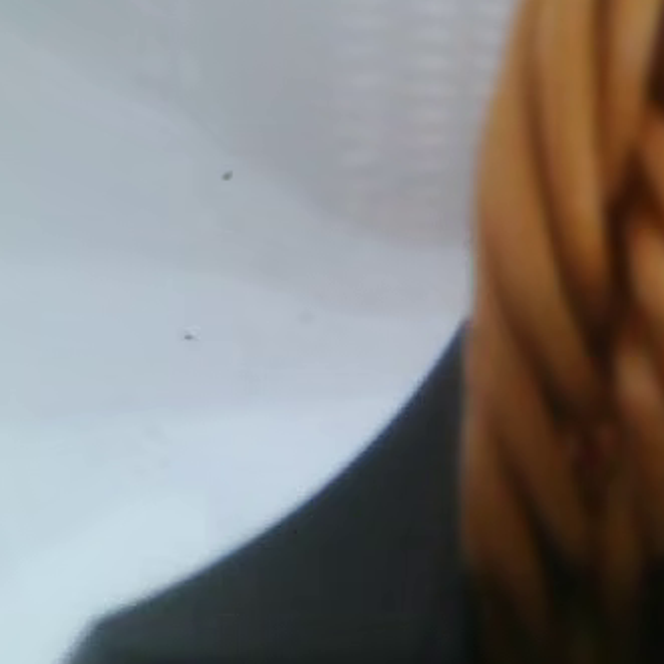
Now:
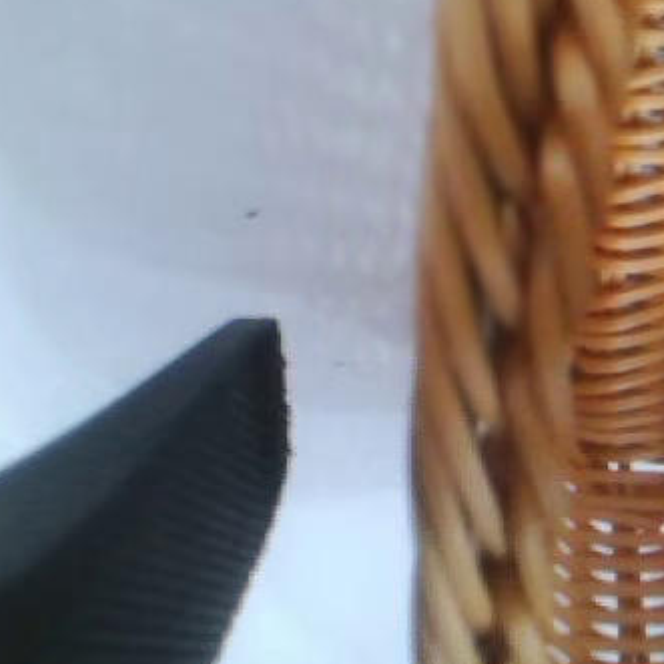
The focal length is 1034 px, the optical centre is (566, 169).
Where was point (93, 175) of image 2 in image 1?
[61, 159]
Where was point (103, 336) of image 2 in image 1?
[72, 308]
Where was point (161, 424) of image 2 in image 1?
on the gripper
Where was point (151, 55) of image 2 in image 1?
[112, 48]
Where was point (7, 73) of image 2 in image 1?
out of view
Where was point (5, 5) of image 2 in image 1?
out of view
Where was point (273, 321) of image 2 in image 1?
on the gripper
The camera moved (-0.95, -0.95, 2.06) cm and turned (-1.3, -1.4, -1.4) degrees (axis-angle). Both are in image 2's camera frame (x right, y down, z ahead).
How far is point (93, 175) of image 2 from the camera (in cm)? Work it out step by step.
Match in image 1: (61, 159)
Lens distortion: small
Without the rotation = (61, 159) rotated by (1.3, 1.4, 1.4) degrees = (92, 124)
Parallax in y = 124 - 175 = -51 px
Pixels from centre = 124 - 169 = -45 px
Depth = (focal length · move down - pixels from centre · move ahead) / parallax = (1034 · (-0.95) - (-45) · 2.06) / (-51) = (-982.3 - (-92.7)) / (-51) = -889.6 / (-51) = 17.4 cm
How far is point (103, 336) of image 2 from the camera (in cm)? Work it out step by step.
Match in image 1: (72, 308)
Lens distortion: small
Without the rotation = (72, 308) rotated by (1.3, 1.4, 1.4) degrees = (101, 271)
Parallax in y = 271 - 336 = -65 px
Pixels from centre = 271 - 169 = 102 px
Depth = (focal length · move down - pixels from centre · move ahead) / parallax = (1034 · (-0.95) - 102 · 2.06) / (-65) = (-982.3 - 210.12) / (-65) = -1192.42 / (-65) = 18.3 cm
